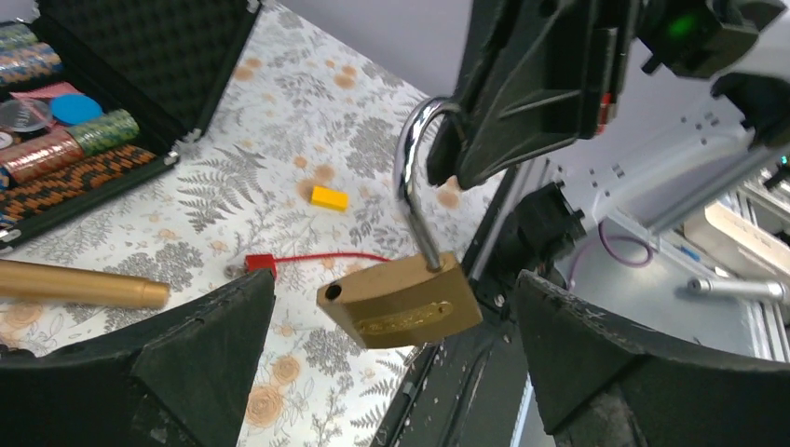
Operator: Say whether the yellow block is less than 0.8m from the pincer tips. Return a boolean.
Robot: true
Operator: Euclidean distance, fingertips → the brass padlock?
Robot: 0.022m
